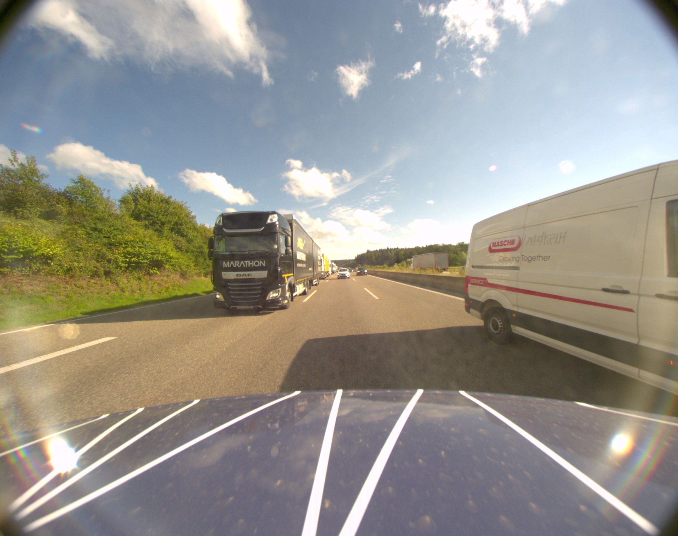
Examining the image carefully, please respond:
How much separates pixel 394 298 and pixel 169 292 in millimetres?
17629

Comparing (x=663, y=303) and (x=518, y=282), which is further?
(x=518, y=282)

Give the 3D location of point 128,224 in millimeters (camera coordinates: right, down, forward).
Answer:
(-18162, -3952, 20367)

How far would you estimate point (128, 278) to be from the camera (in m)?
17.7

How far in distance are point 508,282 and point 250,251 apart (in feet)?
28.2

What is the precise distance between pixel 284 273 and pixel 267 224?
1871mm

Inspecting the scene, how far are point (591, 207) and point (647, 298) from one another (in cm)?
149

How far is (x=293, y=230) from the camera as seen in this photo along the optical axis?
34.5 ft

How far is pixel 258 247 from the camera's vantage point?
10.1 meters

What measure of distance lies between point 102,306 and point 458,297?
17431 mm

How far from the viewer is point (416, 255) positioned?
57.0 metres

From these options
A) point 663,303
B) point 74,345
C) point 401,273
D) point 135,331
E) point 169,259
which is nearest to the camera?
point 663,303

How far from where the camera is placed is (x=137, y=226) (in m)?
22.5

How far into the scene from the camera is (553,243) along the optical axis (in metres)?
3.41

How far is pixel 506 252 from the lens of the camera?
430cm

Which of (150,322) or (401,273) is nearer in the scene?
(150,322)

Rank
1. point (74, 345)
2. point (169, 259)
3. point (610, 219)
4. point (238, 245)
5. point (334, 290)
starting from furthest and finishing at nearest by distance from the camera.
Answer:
point (169, 259), point (334, 290), point (238, 245), point (74, 345), point (610, 219)

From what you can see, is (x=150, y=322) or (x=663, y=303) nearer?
(x=663, y=303)

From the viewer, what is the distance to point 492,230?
4.77 metres

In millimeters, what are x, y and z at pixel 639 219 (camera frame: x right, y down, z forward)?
(3530, -603, 2804)

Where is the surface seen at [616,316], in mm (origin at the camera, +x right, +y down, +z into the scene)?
(2944, 488, 2542)

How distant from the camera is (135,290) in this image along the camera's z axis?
54.5ft

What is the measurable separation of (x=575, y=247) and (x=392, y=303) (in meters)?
7.98
